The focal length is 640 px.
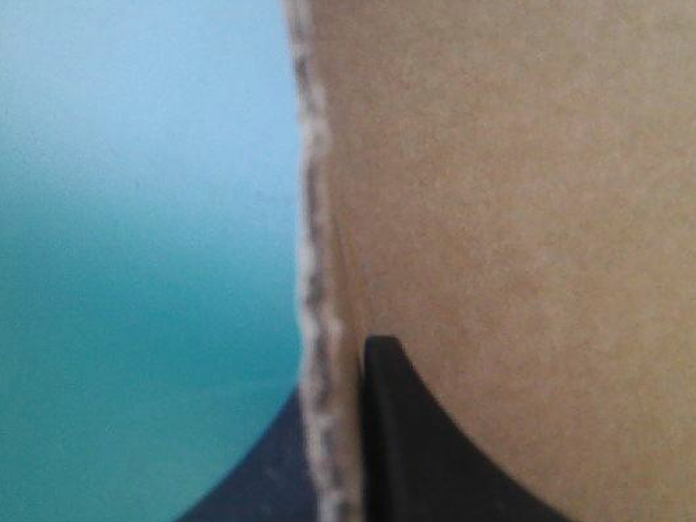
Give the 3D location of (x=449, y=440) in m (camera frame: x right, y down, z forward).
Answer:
(0.013, 0.023, 0.083)

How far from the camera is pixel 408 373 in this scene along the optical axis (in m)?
0.101

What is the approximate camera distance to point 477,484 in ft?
0.240

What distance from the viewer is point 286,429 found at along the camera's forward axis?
89 millimetres

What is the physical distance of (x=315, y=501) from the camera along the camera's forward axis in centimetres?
7.1

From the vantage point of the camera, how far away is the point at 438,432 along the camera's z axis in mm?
85

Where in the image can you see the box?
(526, 196)

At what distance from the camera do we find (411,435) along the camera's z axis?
0.084m

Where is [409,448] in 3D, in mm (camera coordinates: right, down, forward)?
(8, 23, 81)

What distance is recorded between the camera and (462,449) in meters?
0.081

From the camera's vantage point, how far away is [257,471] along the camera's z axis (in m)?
0.078
